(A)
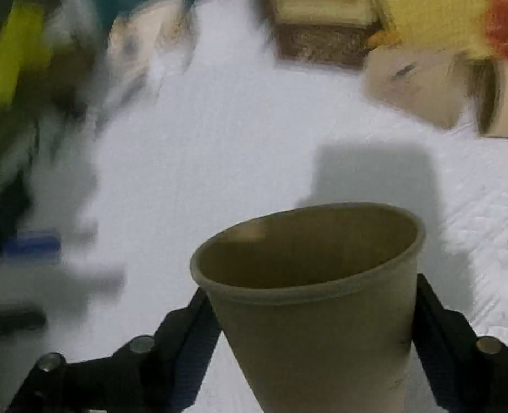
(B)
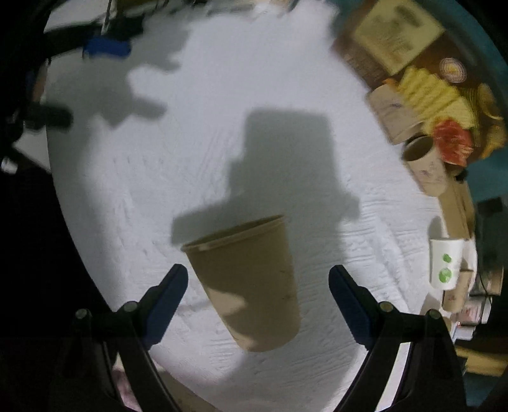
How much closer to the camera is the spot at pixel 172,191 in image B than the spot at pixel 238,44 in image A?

28.5 cm

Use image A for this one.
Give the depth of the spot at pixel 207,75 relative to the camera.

42.8 cm

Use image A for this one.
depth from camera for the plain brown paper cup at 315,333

7.4 cm

